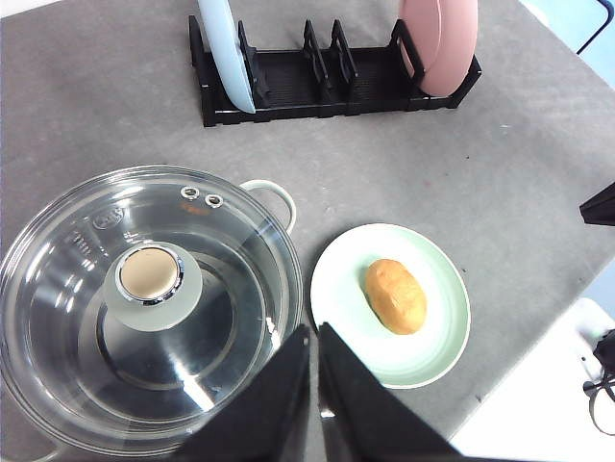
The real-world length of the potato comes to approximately 97 mm.
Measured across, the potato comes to 66 mm.
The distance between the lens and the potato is 510 mm.
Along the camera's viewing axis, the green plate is 551 mm out.
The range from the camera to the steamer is 325 mm.
